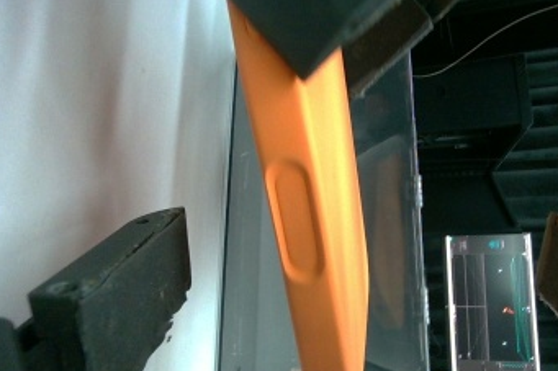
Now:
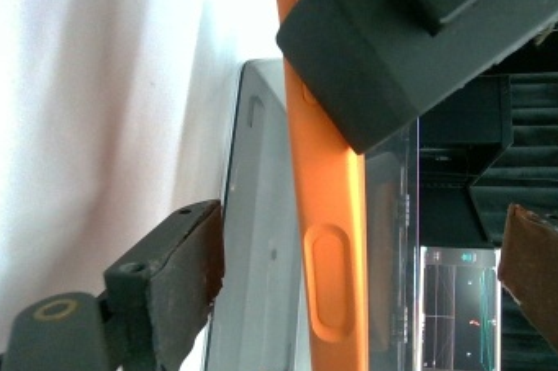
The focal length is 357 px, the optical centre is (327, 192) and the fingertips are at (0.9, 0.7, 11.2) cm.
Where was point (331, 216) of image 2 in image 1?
[288, 151]
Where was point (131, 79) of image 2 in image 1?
[122, 65]
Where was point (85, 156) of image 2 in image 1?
[82, 143]
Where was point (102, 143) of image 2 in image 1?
[97, 128]
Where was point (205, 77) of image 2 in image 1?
[198, 63]
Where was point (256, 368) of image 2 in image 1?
[282, 360]
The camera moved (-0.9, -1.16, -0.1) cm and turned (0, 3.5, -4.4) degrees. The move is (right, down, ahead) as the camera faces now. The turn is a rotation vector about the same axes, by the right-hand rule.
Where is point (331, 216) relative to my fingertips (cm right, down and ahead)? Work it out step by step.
In image 1: (288, 151)
Lens distortion: small
Without the rotation = (288, 151) rotated by (0, -3.5, 4.4) degrees = (269, 147)
Parallax in y = 147 − 216 = -69 px
Pixels from centre = 147 − 192 = -45 px
Depth = (focal length × move down − pixels from centre × move ahead) ÷ parallax = (357 × (-1.16) − (-45) × (-0.1)) ÷ (-69) = (-414.12 − 4.5) ÷ (-69) = -418.62 ÷ (-69) = 6.1 cm
Right of the camera = (x − centre x) × depth ÷ focal length = (331 − 327) × 6.1 ÷ 357 = 0.1 cm
Down from the camera = (y − centre y) × depth ÷ focal length = (216 − 192) × 6.1 ÷ 357 = 0.4 cm
From the fingertips = (right, down, depth) − fingertips = (0.1, 0.4, 6.1) − (0.9, 0.7, 11.2) = (-0.8, -0.3, -5.1) cm
Between the fingers? no
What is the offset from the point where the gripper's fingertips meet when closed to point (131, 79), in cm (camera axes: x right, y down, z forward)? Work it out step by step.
In image 1: (122, 65)
Lens distortion: small
Without the rotation = (122, 65) rotated by (0, -3.5, 4.4) degrees = (103, 43)
Parallax in y = 43 − 79 = -36 px
Pixels from centre = 43 − 192 = -149 px
Depth = (focal length × move down − pixels from centre × move ahead) ÷ parallax = (357 × (-1.16) − (-149) × (-0.1)) ÷ (-36) = (-414.12 − 14.9) ÷ (-36) = -429.02 ÷ (-36) = 11.9 cm
Right of the camera = (x − centre x) × depth ÷ focal length = (131 − 327) × 11.9 ÷ 357 = -6.5 cm
Down from the camera = (y − centre y) × depth ÷ focal length = (79 − 192) × 11.9 ÷ 357 = -3.8 cm
From the fingertips = (right, down, depth) − fingertips = (-6.5, -3.8, 11.9) − (0.9, 0.7, 11.2) = (-7.4, -4.5, 0.7) cm
Between the fingers? no
